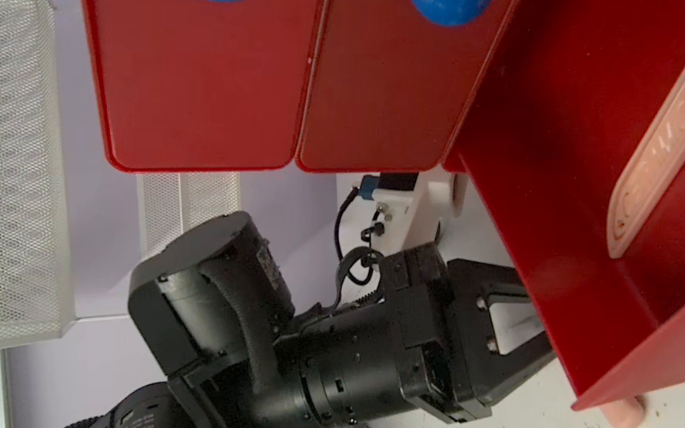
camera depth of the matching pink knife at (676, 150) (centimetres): 21
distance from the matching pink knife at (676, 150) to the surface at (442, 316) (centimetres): 12
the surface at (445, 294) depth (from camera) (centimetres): 26
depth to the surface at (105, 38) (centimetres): 18
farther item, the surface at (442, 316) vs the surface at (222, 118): surface at (442, 316)
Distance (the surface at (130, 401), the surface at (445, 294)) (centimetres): 19
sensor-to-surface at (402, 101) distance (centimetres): 22
